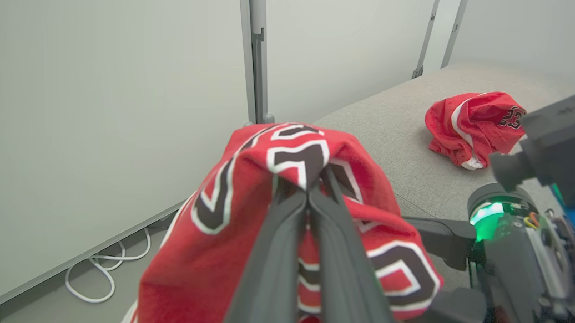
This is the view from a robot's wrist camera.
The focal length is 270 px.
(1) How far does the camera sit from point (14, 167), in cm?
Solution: 49.8 centimetres
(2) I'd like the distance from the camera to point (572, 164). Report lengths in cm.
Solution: 8.1 centimetres
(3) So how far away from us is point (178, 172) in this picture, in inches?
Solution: 29.1 inches
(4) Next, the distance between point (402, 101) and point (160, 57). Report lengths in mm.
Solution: 566 millimetres
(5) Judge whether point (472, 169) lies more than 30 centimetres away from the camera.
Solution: yes
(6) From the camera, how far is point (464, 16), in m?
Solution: 1.147 metres
